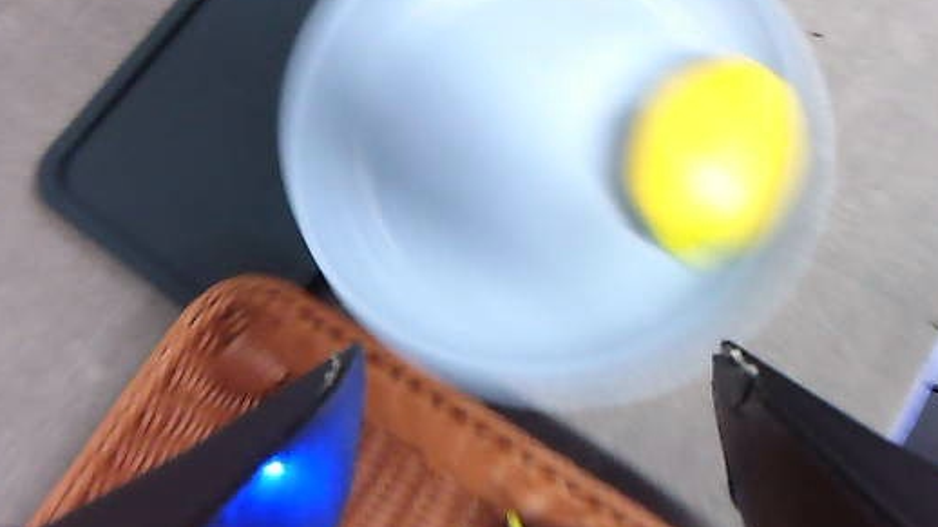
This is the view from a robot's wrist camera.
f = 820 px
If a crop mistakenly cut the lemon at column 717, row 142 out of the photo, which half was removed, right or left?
right

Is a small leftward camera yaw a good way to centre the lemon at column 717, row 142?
no

